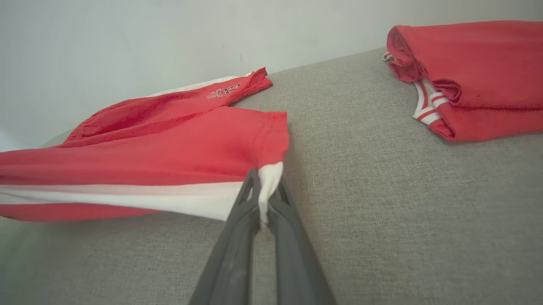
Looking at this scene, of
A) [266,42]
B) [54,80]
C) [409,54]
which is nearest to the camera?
[409,54]

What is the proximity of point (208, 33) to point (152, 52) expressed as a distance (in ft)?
0.534

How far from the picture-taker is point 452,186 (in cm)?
13.5

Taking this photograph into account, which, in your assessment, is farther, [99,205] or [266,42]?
[266,42]

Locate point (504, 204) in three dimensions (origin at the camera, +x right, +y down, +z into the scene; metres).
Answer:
(0.140, 0.022, 0.120)

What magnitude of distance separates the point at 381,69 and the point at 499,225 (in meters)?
0.219

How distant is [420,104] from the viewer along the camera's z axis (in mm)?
187

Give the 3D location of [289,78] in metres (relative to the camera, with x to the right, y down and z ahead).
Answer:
(0.025, -0.136, 0.315)

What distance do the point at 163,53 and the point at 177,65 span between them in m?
0.041

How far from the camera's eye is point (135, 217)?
183 millimetres

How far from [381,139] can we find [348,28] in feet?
1.299

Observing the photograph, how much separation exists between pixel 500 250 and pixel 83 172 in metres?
0.292

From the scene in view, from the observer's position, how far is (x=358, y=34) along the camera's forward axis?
0.452 metres

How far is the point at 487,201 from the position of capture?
0.124m

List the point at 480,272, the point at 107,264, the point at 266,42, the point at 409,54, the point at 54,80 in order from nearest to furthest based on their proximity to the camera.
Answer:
the point at 480,272 → the point at 107,264 → the point at 409,54 → the point at 266,42 → the point at 54,80

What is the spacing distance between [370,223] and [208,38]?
21.29 inches

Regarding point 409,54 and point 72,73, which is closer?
point 409,54

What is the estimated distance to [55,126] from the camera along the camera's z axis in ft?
2.374

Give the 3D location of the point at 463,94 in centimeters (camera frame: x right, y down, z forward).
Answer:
(13.9, -5.4, 14.7)

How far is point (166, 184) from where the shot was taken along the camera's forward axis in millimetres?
160

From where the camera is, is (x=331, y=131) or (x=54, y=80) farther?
(x=54, y=80)

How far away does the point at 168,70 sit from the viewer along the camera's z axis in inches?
21.75

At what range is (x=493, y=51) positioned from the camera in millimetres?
175
